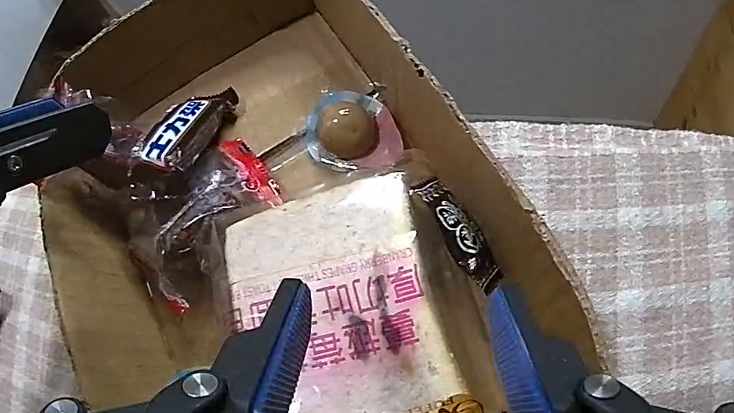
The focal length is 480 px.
> To drag the round brown sweet across to the cardboard box located at (x=273, y=22), does it go up or down in the image?
up
> Is the round brown sweet too wide to be grasped by fingers that can open only to 0.063 m?
no
